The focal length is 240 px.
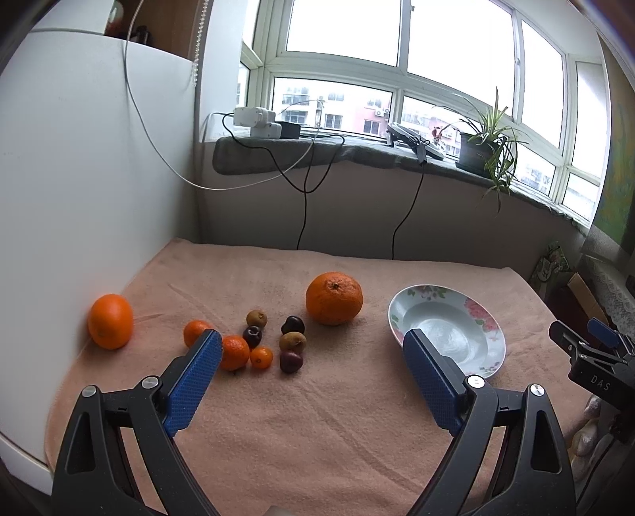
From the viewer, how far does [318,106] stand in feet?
3.616

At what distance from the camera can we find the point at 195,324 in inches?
9.54

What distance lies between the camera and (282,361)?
238 mm

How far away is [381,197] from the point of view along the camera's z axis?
0.536m

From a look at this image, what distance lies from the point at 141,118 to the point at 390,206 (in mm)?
542

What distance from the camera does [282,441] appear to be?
0.568ft

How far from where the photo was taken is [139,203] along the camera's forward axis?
1.038 feet

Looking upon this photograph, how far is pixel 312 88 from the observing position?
1.035m

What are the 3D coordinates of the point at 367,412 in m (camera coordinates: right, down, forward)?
(0.054, 0.146, 0.204)

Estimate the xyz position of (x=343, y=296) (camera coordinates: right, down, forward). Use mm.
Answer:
(36, 38, 286)

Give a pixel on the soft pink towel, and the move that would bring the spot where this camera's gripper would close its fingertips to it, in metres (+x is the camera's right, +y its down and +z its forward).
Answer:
(317, 416), offset (0.005, 0.109, 0.068)

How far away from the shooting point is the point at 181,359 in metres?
0.082

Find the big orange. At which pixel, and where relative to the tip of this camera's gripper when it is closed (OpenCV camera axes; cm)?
(334, 298), offset (2.6, 0.5, 15.4)

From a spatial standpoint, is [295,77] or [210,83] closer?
[210,83]

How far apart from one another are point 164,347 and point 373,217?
19.59 inches

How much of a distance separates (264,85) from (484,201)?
110.7 centimetres

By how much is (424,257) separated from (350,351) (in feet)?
1.462

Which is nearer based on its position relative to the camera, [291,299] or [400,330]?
[400,330]

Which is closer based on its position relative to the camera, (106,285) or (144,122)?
(106,285)
